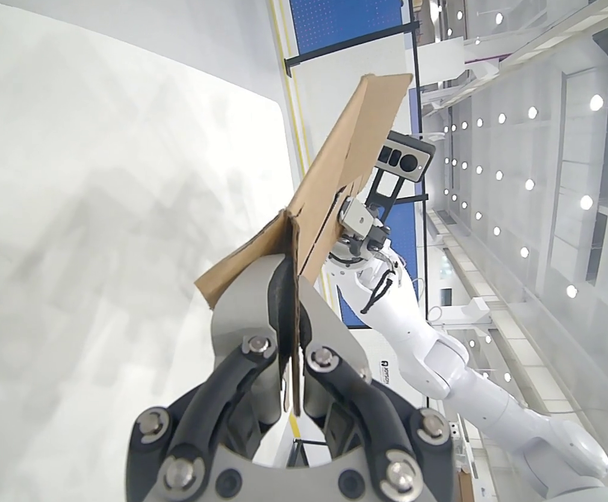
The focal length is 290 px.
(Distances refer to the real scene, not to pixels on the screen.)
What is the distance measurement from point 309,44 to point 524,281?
5095 millimetres

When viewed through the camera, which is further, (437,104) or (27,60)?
(437,104)

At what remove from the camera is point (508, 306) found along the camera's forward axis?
5260 mm

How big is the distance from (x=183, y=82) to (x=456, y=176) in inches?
277.56

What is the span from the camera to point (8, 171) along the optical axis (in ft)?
0.488

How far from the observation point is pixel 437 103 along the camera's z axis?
550.7cm

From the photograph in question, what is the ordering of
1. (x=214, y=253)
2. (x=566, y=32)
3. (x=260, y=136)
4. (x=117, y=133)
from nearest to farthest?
(x=117, y=133) → (x=214, y=253) → (x=260, y=136) → (x=566, y=32)

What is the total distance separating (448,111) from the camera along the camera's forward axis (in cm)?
603.8

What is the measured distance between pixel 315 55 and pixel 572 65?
11.689 ft

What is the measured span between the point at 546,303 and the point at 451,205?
2807mm

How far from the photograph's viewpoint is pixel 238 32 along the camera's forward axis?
1930mm

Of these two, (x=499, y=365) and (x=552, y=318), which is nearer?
(x=552, y=318)

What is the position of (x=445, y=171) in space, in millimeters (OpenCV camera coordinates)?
(3025, -1696, 6355)

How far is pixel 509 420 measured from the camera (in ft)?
1.577

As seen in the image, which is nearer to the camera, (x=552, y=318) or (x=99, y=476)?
(x=99, y=476)

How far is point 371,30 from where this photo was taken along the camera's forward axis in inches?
103.32

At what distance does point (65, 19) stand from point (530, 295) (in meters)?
6.313

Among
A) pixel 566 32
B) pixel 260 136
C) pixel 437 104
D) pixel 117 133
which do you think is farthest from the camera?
pixel 437 104

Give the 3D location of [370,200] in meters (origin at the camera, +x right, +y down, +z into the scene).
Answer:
(0.083, -0.062, 0.370)

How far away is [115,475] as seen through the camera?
7.26 inches

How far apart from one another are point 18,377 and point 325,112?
10.330 ft

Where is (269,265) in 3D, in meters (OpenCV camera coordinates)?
(-0.014, 0.006, 0.116)

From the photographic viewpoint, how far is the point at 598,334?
3.654 metres
